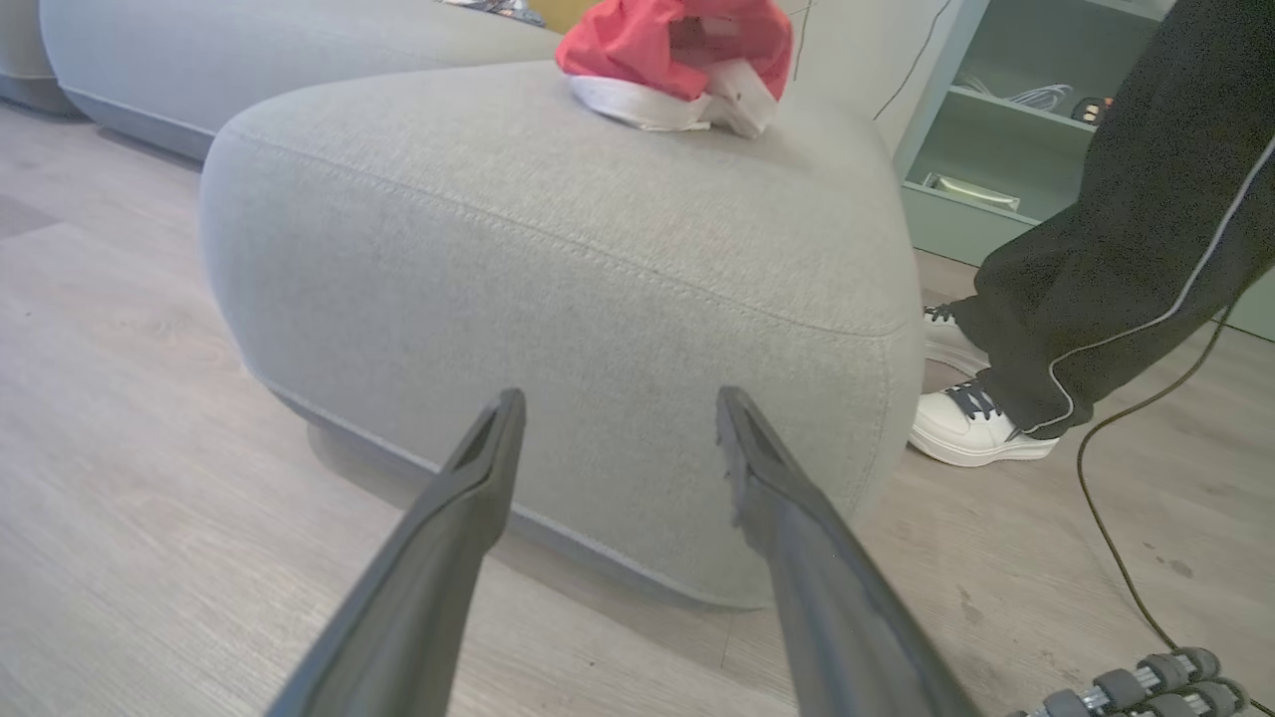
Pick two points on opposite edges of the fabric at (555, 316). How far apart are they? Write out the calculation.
Actual size ≈ 30.9 cm
Opposite edges: (520, 513), (592, 114)
Size in the image = √((592 − 520)² + (513 − 114)²) = 405 px
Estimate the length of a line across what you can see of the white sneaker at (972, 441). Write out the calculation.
Actual size ≈ 10.7 cm
Opposite edges: (955, 465), (998, 407)
Size in the image = √((998 − 955)² + (465 − 407)²) = 72 px
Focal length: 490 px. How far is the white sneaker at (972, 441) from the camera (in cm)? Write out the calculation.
Distance from the camera = focal length × actual size ÷ size in the image = 490 × 10.7 ÷ 72 = 72.8 cm
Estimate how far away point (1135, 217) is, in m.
0.536
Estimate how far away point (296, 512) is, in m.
0.469
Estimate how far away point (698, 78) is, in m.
0.347
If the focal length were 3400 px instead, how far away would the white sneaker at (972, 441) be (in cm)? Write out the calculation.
Distance from the camera = focal length × actual size ÷ size in the image = 3400 × 10.7 ÷ 72 = 505.3 cm
